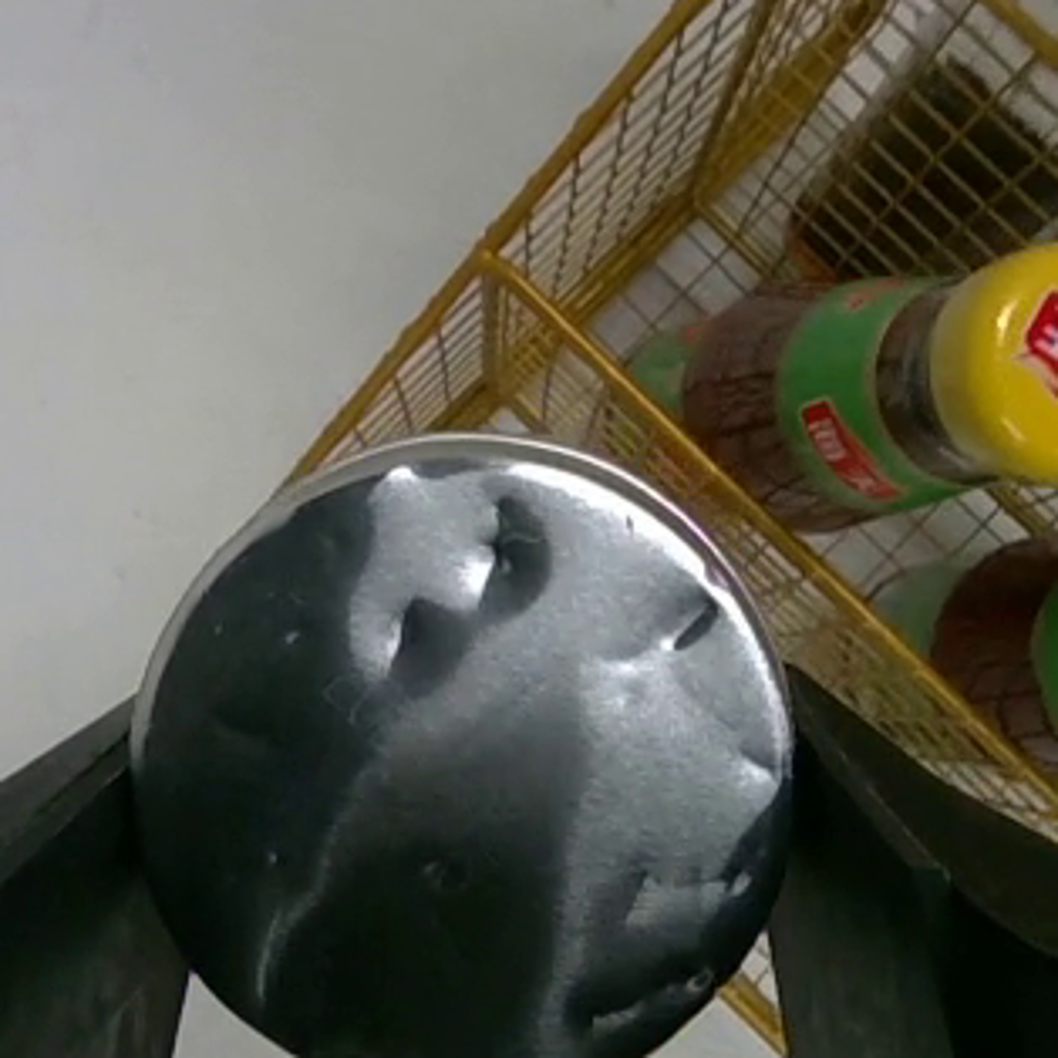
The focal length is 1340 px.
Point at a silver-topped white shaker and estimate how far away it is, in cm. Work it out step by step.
Pixel: (459, 769)
Edge pixels: (175, 933), (757, 620)
Span in the image = sqrt((757 - 175)**2 + (933 - 620)**2) = 661 px
Real span ~ 5.7 cm
Depth = focal length * real span / span in the image = 1340 * 5.7 / 661 = 11.6 cm
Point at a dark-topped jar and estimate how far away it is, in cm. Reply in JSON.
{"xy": [931, 163], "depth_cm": 26.2}
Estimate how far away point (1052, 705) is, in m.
0.231
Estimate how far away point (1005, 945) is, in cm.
7.4
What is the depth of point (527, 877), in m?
0.113
